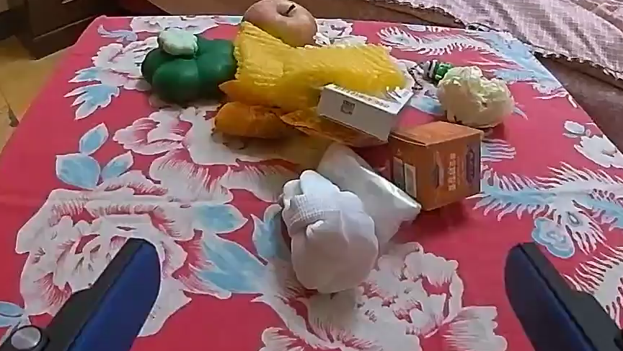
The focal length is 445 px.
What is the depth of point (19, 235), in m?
0.230
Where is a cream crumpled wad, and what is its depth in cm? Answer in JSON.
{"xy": [474, 94], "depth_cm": 36.0}
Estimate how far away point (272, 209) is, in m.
0.284
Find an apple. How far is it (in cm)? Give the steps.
Pixel: (281, 22)
Edge pixels: (254, 4), (314, 36)
Apparent size = √((314 − 254)² + (36 − 4)²) = 68 px
Physical size ≈ 6.5 cm
Depth = focal length × physical size ÷ apparent size = 445 × 6.5 ÷ 68 = 42.5 cm
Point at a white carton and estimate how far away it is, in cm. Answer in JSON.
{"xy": [362, 108], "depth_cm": 27.3}
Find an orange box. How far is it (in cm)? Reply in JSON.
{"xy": [438, 162], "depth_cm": 26.9}
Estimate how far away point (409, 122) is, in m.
0.381
